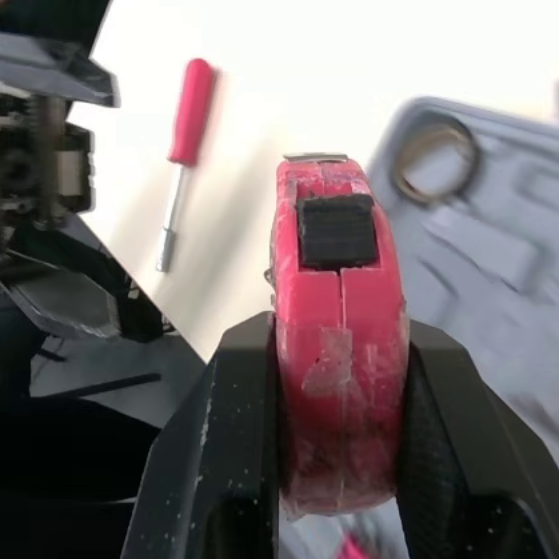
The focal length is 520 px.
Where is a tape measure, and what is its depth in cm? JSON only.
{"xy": [338, 346], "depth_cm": 7.0}
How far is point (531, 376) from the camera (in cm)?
20.2
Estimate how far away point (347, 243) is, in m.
0.077
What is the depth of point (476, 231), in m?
0.220
